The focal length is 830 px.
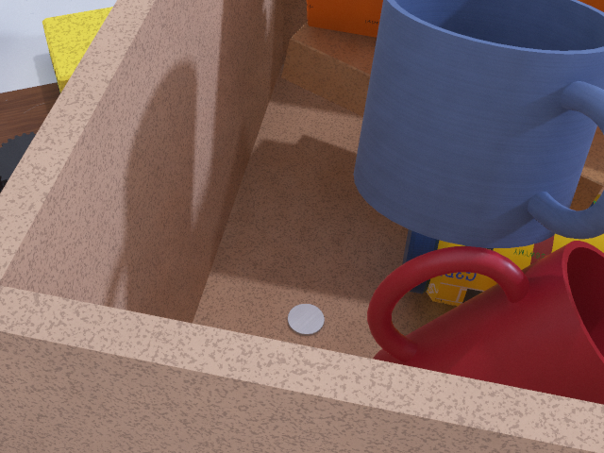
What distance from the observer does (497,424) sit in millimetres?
196

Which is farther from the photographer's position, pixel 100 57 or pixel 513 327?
pixel 513 327

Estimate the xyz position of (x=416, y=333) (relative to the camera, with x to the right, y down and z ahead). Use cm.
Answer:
(4.9, 4.6, 35.6)

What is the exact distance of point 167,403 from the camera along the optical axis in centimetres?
21.8

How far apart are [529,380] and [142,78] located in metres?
0.180

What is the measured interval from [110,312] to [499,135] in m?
0.147

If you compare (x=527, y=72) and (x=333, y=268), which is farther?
(x=333, y=268)

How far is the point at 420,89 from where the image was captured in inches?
11.35

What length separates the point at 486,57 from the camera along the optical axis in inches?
10.69

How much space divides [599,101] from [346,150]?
306 millimetres

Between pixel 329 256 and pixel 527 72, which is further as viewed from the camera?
pixel 329 256

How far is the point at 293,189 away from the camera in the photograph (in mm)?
539

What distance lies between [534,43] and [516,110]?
8.1 centimetres

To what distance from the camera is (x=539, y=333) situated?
0.300m

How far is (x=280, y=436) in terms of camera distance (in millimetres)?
219

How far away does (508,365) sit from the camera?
307mm

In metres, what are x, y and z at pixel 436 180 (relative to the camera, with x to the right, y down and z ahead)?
(0.049, -0.017, 0.299)
